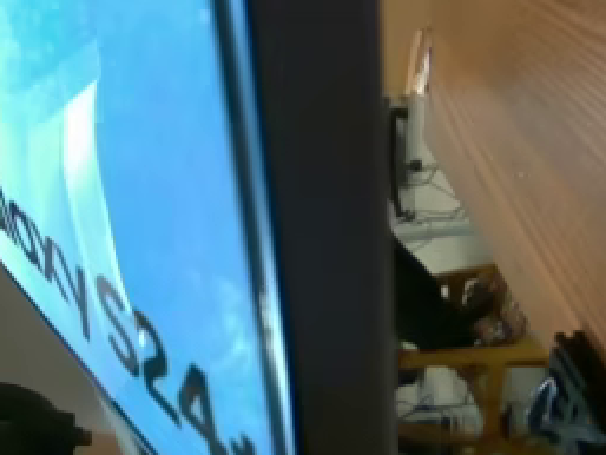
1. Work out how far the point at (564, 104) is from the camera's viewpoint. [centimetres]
About 54.9 centimetres
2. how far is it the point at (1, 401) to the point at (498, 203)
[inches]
About 17.7 inches
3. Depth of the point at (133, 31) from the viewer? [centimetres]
About 4.4 centimetres
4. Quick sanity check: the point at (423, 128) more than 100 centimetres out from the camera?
No
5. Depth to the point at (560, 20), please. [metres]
About 0.544 metres
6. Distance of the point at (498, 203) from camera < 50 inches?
Yes
